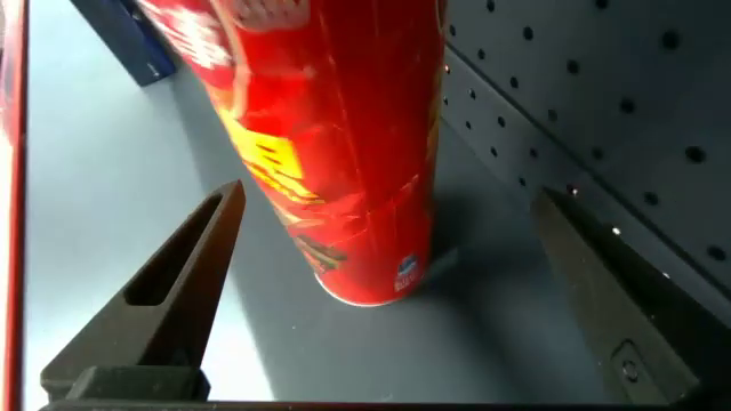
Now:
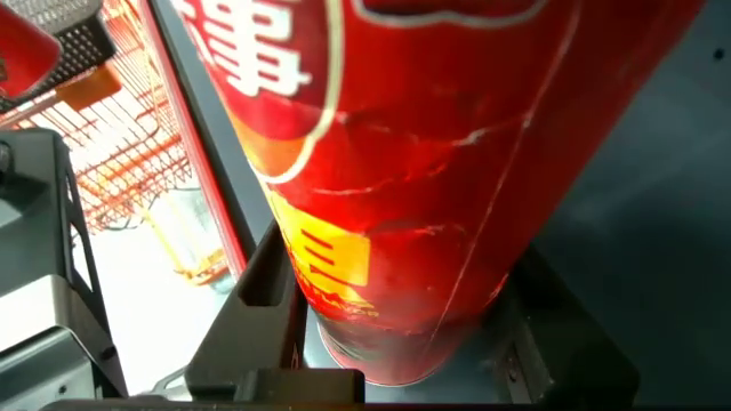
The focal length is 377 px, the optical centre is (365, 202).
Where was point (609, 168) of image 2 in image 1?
hidden
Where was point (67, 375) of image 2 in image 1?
out of view
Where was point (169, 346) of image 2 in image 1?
hidden
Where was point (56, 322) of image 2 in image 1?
out of view
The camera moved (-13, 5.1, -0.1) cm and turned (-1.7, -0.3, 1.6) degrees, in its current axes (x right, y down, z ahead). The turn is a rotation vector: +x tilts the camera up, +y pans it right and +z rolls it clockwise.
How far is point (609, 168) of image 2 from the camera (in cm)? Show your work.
Match in image 1: hidden, so can't triangulate
Depth by eye: about 22.3 cm
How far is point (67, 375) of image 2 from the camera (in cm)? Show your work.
Match in image 1: out of view, so can't triangulate
Depth by eye: about 30.4 cm
